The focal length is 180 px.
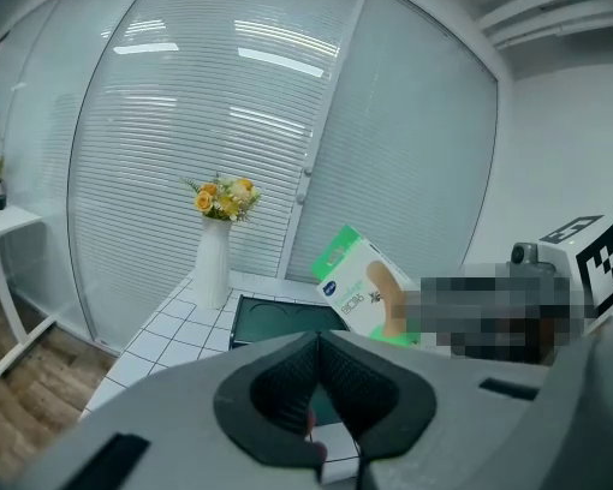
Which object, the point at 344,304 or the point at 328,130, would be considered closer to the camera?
the point at 344,304

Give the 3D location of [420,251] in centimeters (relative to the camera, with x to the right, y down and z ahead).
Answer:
(58.4, 3.5, 83.8)

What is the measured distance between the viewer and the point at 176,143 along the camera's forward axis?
53.8cm

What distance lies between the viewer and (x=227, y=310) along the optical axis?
452mm

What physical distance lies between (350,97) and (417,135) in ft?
1.154

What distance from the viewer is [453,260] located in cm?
90.3

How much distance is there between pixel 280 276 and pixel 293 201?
30.7cm

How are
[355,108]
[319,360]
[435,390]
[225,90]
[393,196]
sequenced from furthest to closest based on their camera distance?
[393,196]
[355,108]
[225,90]
[319,360]
[435,390]

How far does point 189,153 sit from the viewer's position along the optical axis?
55.9 cm

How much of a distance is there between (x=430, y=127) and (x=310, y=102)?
0.581 meters

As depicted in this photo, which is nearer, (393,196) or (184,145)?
(184,145)

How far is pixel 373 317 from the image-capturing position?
14.8 centimetres

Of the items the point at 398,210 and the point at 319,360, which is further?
the point at 398,210

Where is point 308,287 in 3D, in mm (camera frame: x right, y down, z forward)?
(7, 170, 707)

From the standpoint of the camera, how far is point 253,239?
68.7 centimetres

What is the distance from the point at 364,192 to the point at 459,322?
68.0 centimetres

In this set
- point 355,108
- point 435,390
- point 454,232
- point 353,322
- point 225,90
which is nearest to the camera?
point 435,390

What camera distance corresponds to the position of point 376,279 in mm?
149

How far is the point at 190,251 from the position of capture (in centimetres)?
64.9

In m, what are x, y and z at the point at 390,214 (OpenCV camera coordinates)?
(0.371, -0.137, 0.754)

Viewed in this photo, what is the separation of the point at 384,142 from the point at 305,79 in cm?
40.0

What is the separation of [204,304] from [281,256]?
0.349 meters

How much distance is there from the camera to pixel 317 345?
0.324ft
